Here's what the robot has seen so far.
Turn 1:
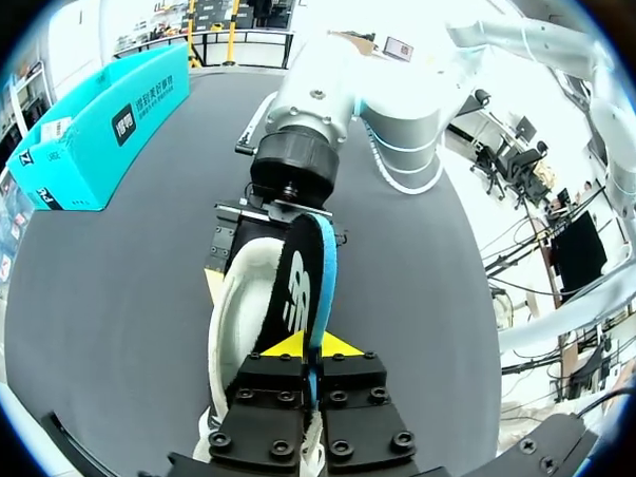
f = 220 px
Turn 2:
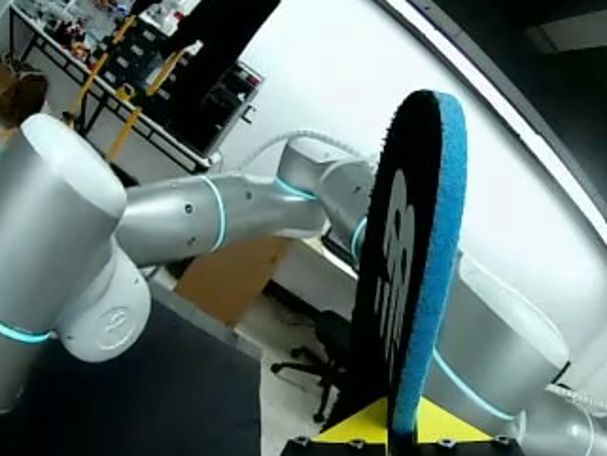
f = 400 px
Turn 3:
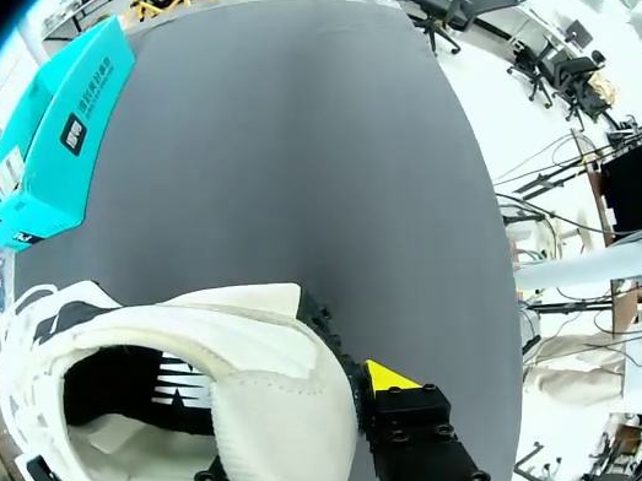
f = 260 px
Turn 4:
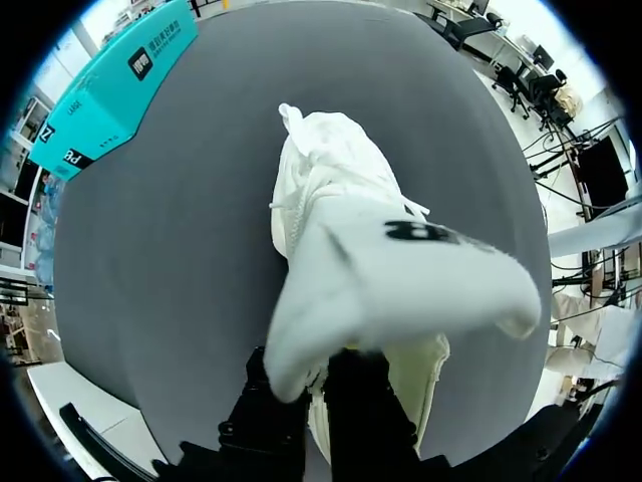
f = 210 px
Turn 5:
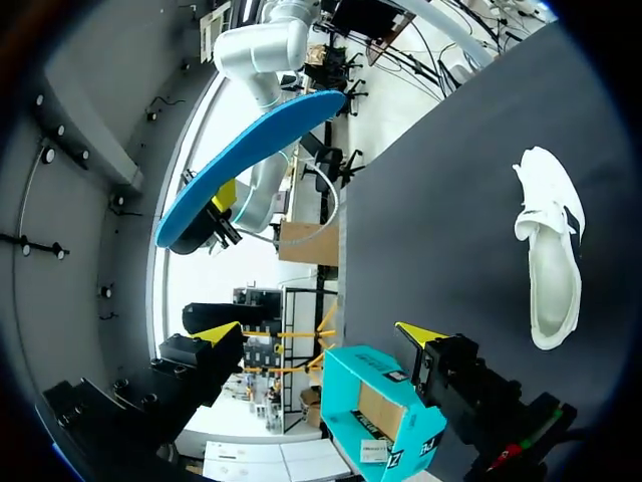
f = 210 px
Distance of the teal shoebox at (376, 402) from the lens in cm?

53.2cm

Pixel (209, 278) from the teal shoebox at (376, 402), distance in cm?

285.0cm

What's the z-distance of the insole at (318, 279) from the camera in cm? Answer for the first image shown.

9.2cm

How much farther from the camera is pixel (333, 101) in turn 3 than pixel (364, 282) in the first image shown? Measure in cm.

9.9cm

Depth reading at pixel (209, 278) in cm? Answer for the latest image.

277.0cm

